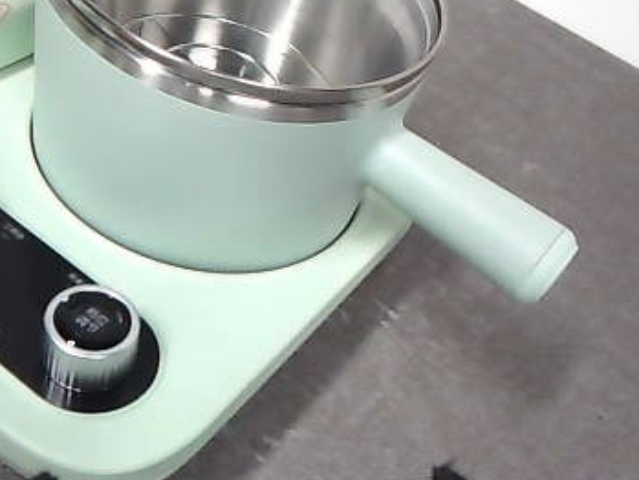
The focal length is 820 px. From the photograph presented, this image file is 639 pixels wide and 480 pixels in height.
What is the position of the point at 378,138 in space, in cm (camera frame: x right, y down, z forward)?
(2.2, -3.8, 31.8)

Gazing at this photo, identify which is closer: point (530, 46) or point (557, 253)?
point (557, 253)

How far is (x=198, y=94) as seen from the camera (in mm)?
276

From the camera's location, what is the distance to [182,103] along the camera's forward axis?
27.8cm

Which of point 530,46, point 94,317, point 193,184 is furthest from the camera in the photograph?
point 530,46

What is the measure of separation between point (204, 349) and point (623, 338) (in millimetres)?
266

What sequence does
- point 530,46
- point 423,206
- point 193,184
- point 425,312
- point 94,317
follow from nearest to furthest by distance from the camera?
1. point 94,317
2. point 193,184
3. point 423,206
4. point 425,312
5. point 530,46

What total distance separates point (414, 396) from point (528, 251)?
0.389 feet

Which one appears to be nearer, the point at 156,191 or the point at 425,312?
the point at 156,191

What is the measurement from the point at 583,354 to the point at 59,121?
0.297m

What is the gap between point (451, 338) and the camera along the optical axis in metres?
0.433

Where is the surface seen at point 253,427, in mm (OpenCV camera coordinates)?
(-29, 83, 358)

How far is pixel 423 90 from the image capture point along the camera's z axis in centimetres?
59.0

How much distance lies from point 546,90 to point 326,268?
1.126ft

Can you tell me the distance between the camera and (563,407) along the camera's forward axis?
423 mm

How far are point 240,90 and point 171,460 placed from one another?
129 millimetres

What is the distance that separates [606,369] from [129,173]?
0.927 feet

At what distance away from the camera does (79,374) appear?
10.76 inches

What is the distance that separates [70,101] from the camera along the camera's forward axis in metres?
0.304

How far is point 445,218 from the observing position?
32.1 centimetres

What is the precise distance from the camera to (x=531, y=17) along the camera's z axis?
0.714m

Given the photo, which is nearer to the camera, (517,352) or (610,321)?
(517,352)

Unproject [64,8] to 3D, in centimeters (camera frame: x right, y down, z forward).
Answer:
(-8.8, -8.0, 28.7)
